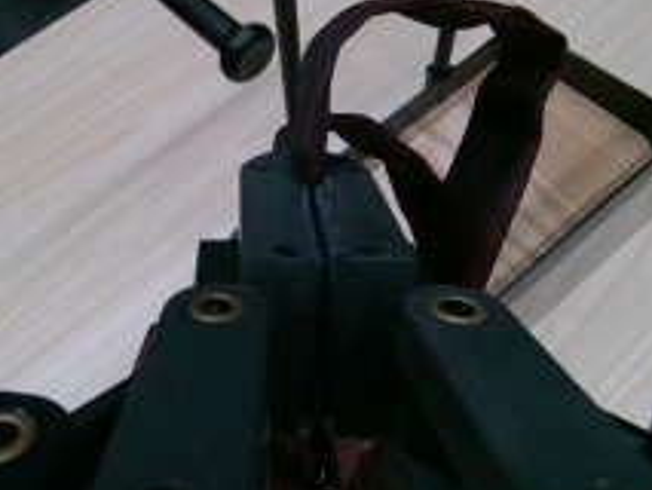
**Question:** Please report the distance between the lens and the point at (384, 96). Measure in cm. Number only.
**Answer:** 36.8

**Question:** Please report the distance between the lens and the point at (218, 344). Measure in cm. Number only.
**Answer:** 7.0

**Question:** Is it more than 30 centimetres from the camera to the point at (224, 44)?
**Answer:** no

